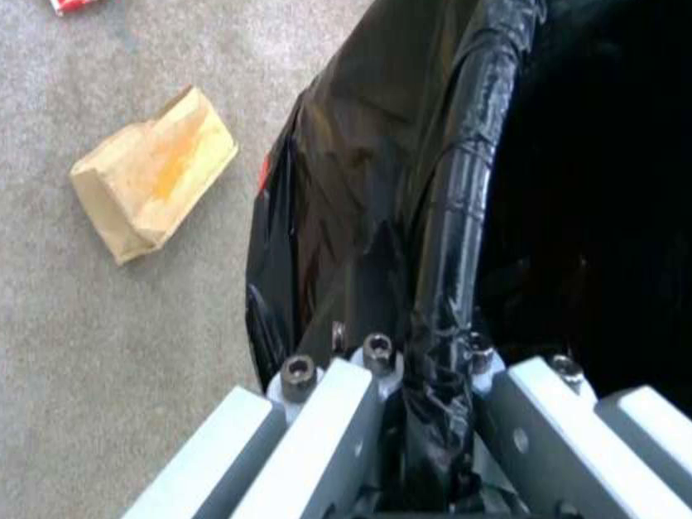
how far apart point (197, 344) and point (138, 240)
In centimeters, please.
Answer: My estimate is 10.9 cm.
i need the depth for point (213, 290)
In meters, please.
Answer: Close to 0.493 m.
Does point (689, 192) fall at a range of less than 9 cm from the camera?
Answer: nope
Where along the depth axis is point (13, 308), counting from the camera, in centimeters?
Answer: Approximately 38.4 cm.
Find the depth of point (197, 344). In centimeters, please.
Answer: 46.6 cm, roughly.
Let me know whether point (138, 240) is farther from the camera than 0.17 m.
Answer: yep
